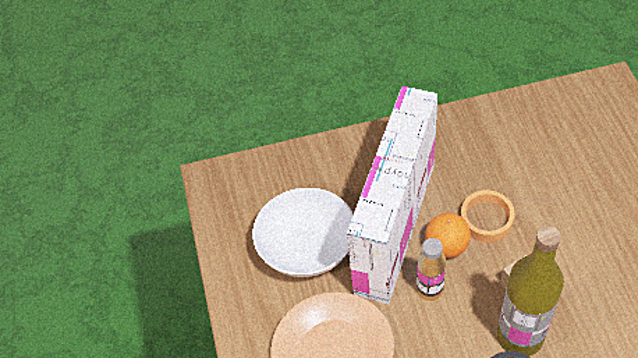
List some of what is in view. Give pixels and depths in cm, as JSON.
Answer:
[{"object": "plate", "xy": [332, 348], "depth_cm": 125.3}, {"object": "bottle", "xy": [531, 296], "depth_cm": 106.3}, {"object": "box", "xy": [393, 195], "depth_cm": 118.1}]

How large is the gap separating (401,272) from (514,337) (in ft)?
0.764

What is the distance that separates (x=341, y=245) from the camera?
1.345 metres

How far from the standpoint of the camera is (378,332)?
1.252 meters

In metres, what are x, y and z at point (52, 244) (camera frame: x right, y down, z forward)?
(-0.779, 0.195, 2.494)

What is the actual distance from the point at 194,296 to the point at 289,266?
1069 millimetres

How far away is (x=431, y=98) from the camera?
1284 millimetres

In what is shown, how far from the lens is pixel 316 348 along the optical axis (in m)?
1.256

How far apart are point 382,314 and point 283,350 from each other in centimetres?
16.2

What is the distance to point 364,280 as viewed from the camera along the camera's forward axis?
1.253m

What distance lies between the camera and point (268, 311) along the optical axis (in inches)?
51.44

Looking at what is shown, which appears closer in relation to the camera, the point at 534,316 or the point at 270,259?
the point at 534,316

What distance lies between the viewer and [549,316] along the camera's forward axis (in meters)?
1.118

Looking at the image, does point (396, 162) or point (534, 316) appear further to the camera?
point (396, 162)

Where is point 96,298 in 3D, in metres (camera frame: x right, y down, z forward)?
(-0.623, 0.341, 2.372)

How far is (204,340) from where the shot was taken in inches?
89.08

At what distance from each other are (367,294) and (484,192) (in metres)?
0.277
